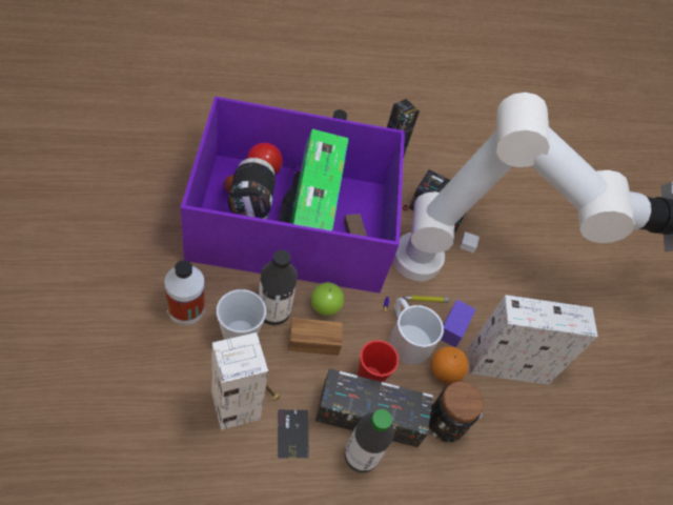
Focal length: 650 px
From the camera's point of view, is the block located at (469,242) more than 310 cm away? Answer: nope
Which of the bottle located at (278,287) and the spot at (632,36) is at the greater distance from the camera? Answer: the spot at (632,36)
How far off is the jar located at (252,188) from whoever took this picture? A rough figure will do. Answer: 123 cm
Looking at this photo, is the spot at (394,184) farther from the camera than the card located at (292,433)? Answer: yep
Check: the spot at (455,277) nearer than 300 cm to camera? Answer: yep
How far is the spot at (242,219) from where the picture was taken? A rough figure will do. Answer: 117 cm
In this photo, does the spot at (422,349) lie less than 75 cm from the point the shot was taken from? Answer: nope
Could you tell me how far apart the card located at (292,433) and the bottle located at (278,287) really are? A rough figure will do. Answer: 26 cm
